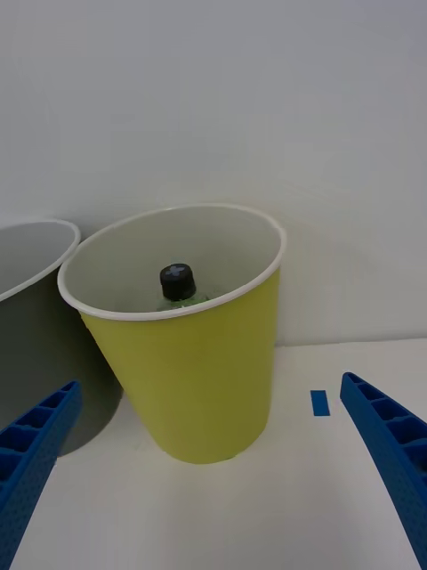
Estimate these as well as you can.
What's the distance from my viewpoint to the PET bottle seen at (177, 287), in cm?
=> The depth is 30.1 cm.
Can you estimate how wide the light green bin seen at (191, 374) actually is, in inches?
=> The light green bin seen at (191, 374): about 6.9 in.
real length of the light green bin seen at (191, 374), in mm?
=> 273 mm end to end.
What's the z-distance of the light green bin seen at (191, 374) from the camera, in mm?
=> Close to 284 mm.
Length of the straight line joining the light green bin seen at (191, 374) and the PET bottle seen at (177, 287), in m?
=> About 0.074 m, straight-line.
